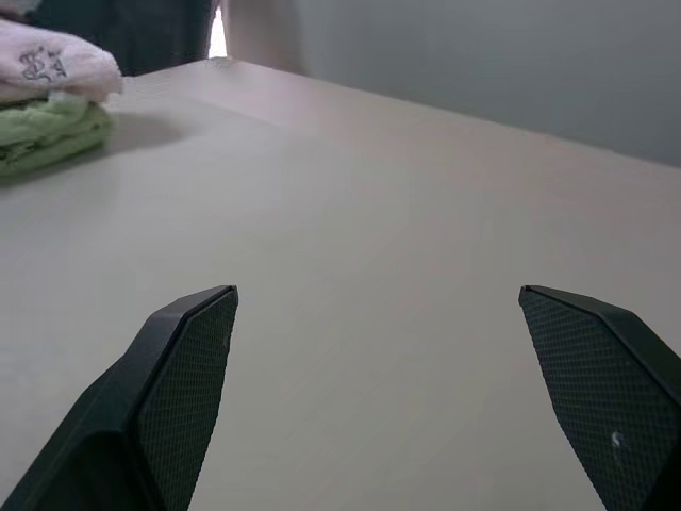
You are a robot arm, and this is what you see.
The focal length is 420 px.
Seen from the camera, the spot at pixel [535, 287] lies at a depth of 4in.
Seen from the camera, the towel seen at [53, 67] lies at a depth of 17in.
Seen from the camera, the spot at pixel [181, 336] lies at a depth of 3in.
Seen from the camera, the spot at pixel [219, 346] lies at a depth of 4in.
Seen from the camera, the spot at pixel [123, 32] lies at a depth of 34in.
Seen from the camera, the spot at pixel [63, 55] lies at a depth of 17in.
